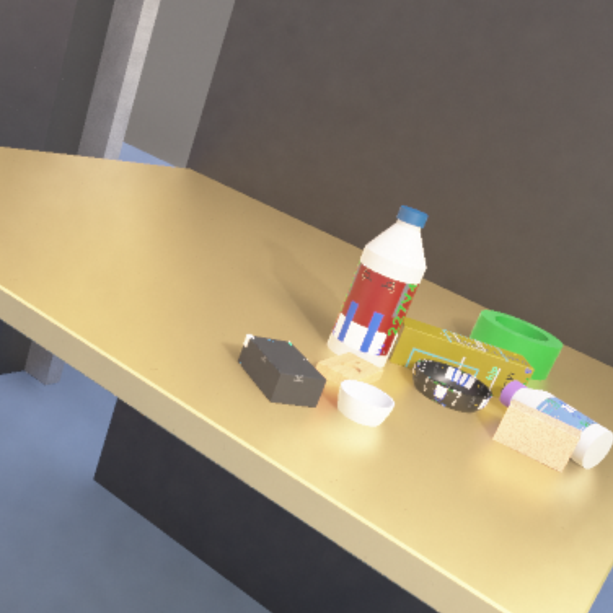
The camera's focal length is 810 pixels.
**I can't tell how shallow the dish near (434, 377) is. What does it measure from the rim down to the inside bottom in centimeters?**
2.0 cm

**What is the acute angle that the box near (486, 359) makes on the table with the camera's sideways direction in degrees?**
3°

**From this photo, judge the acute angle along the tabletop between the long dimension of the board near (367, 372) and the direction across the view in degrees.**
61°

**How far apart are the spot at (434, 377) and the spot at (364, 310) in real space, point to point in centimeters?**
12.3 cm

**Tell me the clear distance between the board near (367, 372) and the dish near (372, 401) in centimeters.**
2.7 cm

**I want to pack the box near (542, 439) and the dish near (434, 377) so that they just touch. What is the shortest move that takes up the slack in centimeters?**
3.2 cm

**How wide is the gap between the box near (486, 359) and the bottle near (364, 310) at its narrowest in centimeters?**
0.9 cm

